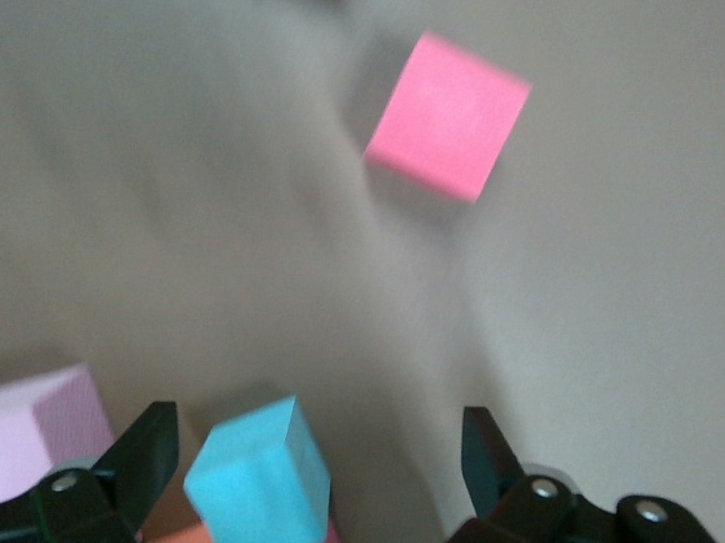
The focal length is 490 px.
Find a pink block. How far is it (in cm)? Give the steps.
Position in the image: (454, 106)
Edge pixels: (419, 181), (477, 57)
Span in pixels = √((477 - 419)² + (181 - 57)²) = 137 px
Real span ≈ 6.5 cm
Distance from the camera = focal length · real span / span in pixels = 490 · 6.5 / 137 = 23.2 cm
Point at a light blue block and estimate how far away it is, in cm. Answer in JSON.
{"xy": [256, 483], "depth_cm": 25.3}
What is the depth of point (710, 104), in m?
0.293
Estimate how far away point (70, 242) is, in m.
0.295
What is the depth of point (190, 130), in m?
0.288
